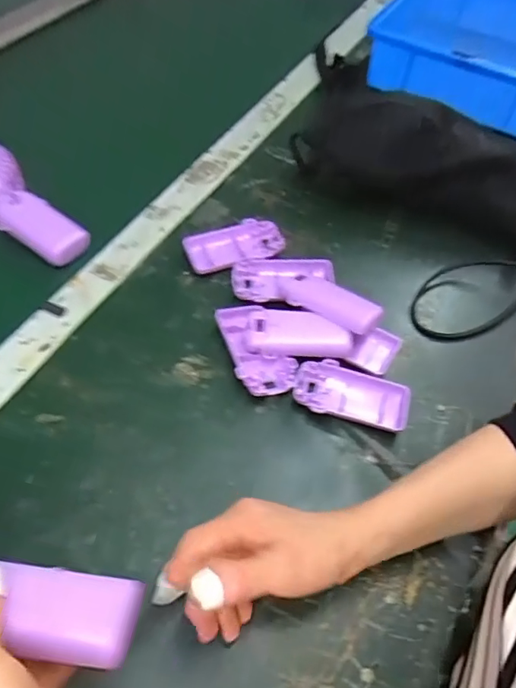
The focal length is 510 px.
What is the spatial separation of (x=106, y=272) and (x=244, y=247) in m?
0.140

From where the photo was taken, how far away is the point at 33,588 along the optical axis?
0.259 meters

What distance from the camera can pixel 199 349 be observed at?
0.468m

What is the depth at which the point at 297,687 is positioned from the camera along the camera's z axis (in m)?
0.312

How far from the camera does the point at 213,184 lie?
60.8 centimetres

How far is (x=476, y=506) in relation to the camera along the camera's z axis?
1.107ft

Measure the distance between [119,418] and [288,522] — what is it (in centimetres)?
18.2

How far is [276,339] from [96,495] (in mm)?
192

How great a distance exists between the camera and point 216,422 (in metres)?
0.422

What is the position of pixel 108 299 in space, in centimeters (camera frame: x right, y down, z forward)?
(-14.0, -4.1, 49.5)

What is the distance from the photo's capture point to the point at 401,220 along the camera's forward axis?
57.4cm

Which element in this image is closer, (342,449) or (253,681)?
(253,681)

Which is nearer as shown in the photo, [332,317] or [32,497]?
[32,497]

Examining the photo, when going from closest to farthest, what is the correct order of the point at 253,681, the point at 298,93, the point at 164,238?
the point at 253,681
the point at 164,238
the point at 298,93

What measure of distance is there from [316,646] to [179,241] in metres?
0.391

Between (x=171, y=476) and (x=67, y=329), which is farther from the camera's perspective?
(x=67, y=329)

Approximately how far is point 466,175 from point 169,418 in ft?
1.315

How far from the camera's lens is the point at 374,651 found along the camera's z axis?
32.6cm

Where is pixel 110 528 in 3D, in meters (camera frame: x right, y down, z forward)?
(-0.105, 0.133, 0.365)

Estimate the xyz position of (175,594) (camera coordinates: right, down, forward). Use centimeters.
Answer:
(-4.9, 15.1, 30.1)

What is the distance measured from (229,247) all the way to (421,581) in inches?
14.08

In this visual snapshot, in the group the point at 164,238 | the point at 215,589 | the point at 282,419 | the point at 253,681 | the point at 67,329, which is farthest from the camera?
the point at 164,238

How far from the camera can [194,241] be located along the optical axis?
0.533 metres
